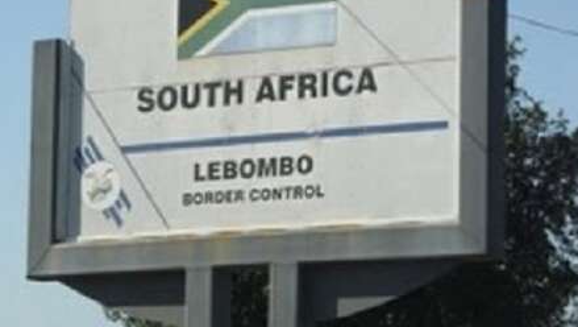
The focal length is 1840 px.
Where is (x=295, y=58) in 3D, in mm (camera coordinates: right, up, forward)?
(55, 872, 15311)

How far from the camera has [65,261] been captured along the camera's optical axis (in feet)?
52.8

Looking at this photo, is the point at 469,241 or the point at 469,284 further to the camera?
the point at 469,284

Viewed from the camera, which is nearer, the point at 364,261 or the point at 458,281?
the point at 364,261

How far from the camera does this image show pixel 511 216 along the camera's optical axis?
27.2m

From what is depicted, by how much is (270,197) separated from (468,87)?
6.49 feet

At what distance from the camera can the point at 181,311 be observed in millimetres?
15974

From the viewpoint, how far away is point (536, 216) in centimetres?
2758

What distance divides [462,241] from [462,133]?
0.85 m

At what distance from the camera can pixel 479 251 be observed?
14365 millimetres

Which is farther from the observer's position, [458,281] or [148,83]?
[458,281]

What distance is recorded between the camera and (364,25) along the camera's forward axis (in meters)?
15.0

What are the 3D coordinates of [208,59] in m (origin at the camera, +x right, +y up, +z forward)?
(-0.69, 0.88, 15.70)

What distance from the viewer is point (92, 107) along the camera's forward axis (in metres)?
16.2

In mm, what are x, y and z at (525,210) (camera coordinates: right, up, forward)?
(3538, -698, 27465)

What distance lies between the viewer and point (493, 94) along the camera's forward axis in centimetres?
1451

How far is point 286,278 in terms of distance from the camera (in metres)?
15.2

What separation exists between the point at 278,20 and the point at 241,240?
186 cm

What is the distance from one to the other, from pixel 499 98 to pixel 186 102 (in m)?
2.80

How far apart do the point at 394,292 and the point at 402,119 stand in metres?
1.44

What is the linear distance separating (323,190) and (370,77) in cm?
101
